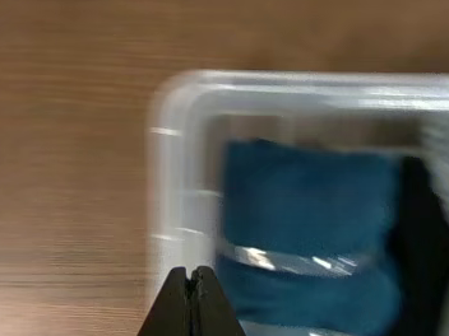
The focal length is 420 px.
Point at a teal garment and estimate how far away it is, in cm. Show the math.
Pixel: (310, 199)
Edge pixels: (302, 326), (321, 152)
Size in pixels = √((321 - 302)² + (326 - 152)²) = 175 px
Actual size ≈ 12.6 cm
Distance = focal length × actual size / size in pixels = 420 × 12.6 / 175 = 30.2 cm
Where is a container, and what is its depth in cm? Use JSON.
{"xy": [378, 122], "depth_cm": 34.1}
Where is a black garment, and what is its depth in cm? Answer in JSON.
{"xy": [422, 238], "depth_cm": 28.7}
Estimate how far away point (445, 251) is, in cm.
27.6
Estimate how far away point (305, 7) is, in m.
0.347
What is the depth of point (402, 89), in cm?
21.6
